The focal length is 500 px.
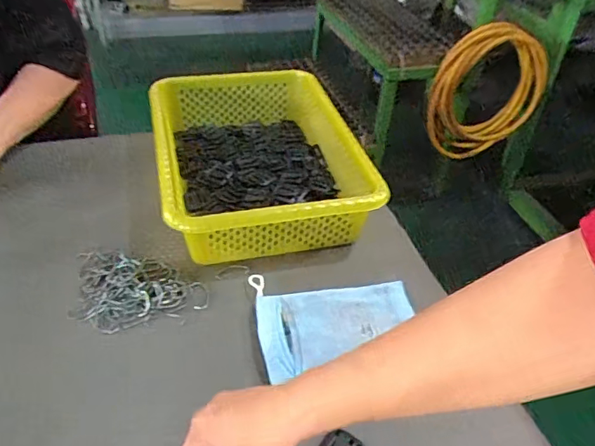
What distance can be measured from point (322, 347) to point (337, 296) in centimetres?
6.9

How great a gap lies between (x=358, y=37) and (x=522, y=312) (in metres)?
1.346

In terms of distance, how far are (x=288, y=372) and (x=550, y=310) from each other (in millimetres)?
254

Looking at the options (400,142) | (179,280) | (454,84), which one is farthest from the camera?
(400,142)

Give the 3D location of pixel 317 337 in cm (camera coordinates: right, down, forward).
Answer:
(1.9, 11.1, 48.3)

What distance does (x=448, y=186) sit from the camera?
1.736m

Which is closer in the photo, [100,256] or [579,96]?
[100,256]

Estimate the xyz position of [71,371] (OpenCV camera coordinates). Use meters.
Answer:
(-0.217, 0.143, 0.479)

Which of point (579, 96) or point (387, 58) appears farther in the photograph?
point (579, 96)

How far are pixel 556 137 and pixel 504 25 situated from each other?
0.584 metres

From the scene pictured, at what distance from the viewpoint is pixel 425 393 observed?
30.3cm

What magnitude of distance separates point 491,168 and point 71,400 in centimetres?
158.2

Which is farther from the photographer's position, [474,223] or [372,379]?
[474,223]

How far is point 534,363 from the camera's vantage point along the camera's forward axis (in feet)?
0.908

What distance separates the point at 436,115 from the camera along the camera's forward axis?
1.473 meters

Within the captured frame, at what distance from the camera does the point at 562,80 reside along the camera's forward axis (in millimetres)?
1592

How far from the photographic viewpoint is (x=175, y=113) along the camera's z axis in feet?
2.561

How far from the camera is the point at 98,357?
19.39 inches

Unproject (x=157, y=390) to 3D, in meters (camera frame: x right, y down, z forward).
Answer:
(-0.131, 0.157, 0.467)

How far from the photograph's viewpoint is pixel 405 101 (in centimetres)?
147.3

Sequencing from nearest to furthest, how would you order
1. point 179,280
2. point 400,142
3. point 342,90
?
point 179,280, point 400,142, point 342,90

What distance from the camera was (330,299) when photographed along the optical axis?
1.722ft

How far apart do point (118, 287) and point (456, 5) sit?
6.662 ft
